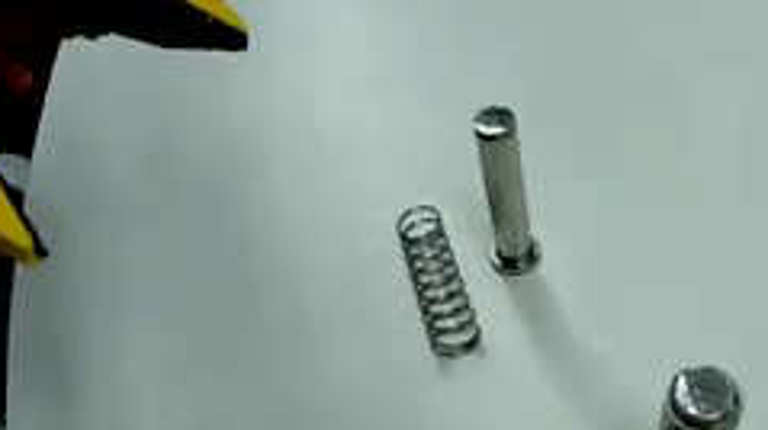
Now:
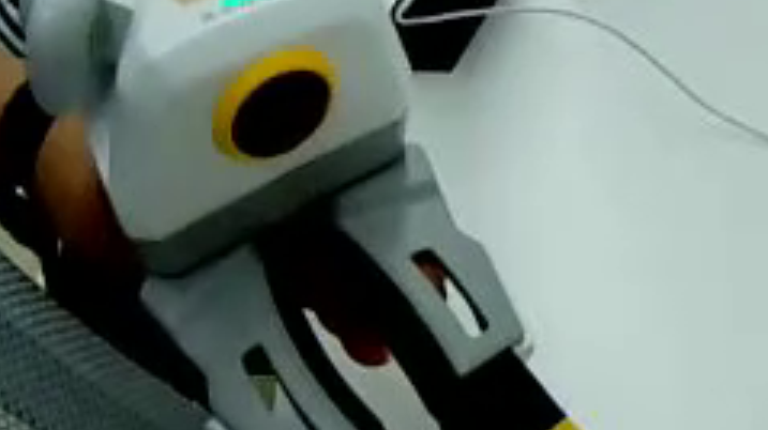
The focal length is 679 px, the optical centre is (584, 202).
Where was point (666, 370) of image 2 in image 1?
[341, 124]
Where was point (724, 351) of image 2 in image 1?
[397, 98]
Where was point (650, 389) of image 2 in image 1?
[326, 143]
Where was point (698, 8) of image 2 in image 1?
out of view
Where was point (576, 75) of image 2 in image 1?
out of view
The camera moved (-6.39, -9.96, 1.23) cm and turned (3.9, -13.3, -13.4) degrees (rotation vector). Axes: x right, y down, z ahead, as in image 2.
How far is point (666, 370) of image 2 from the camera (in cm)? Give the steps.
In image 1: (341, 124)
Lens distortion: too large to triangulate
Depth by eye ≈ 27.7 cm
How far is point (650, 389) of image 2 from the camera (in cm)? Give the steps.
In image 1: (326, 143)
Lens distortion: too large to triangulate
Depth by eye ≈ 27.0 cm
